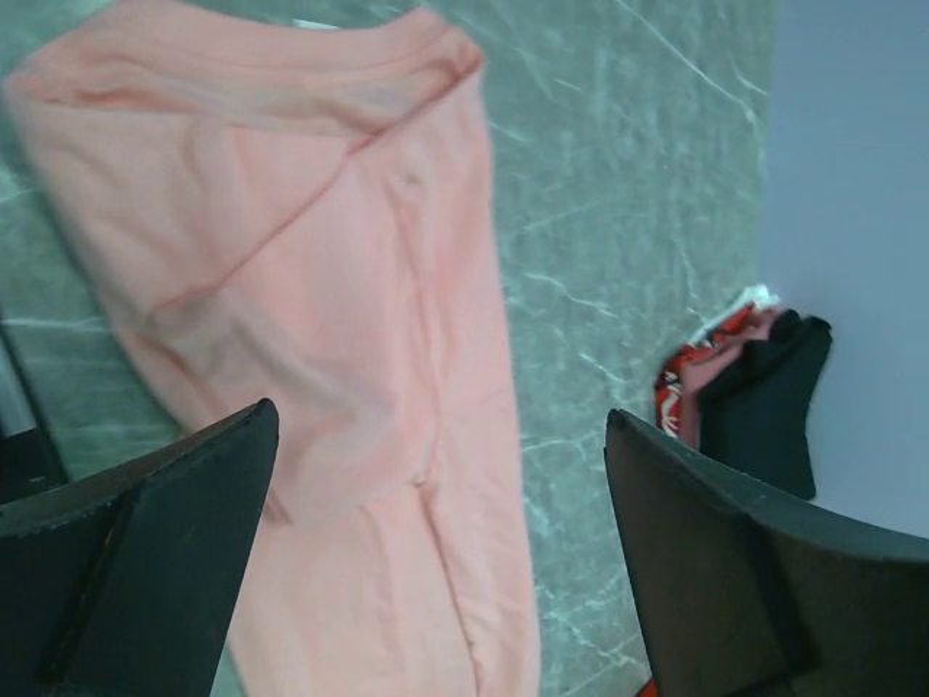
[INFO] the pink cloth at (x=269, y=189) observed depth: 288 mm
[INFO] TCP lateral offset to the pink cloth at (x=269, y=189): left: 95 mm
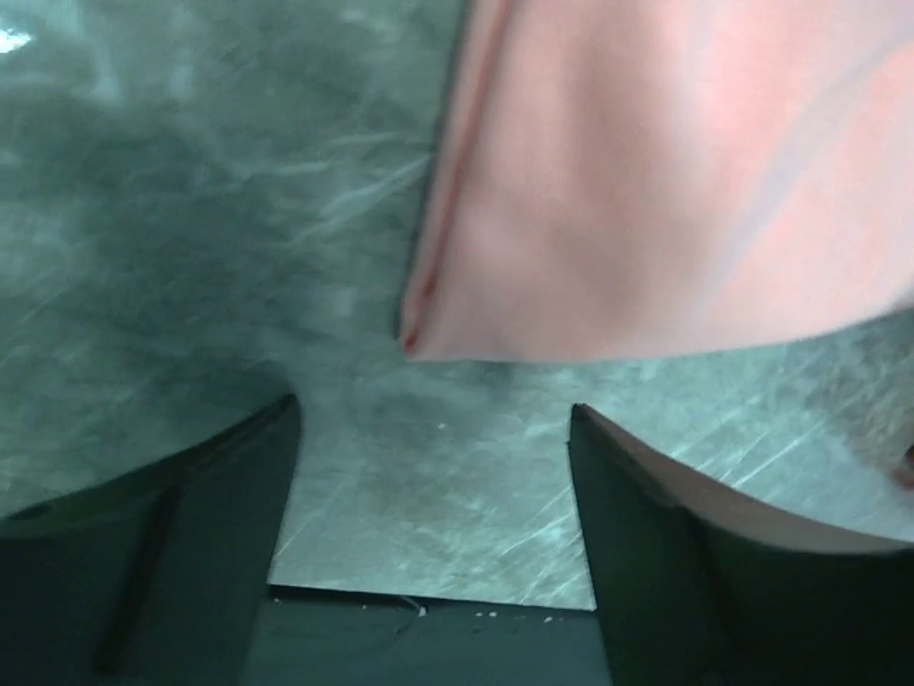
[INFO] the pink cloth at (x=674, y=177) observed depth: 135 mm
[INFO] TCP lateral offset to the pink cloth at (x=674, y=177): right: 59 mm
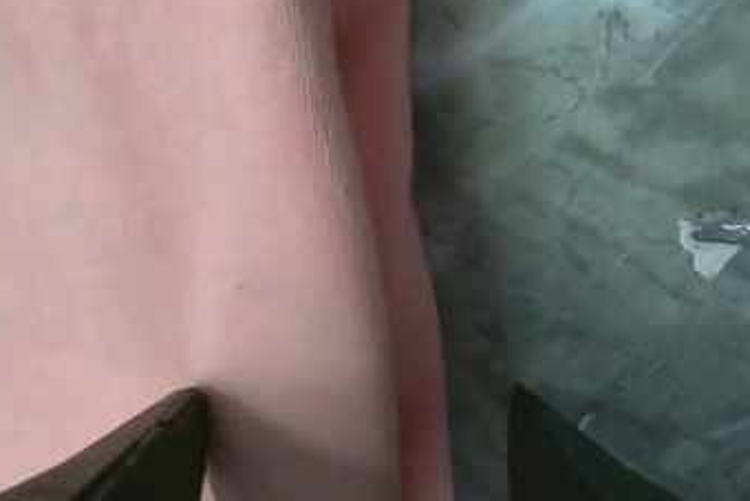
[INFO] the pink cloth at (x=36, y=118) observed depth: 143 mm
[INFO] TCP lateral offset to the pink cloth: left: 53 mm
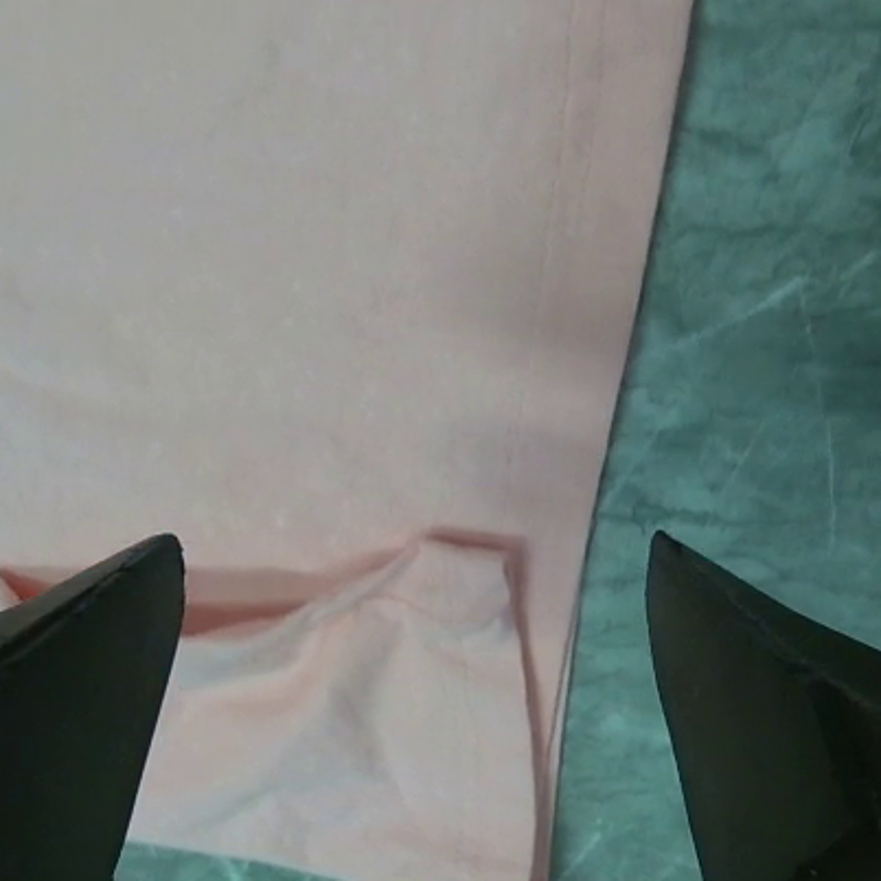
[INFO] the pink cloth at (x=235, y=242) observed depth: 224 mm
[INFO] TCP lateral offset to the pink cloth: left: 49 mm
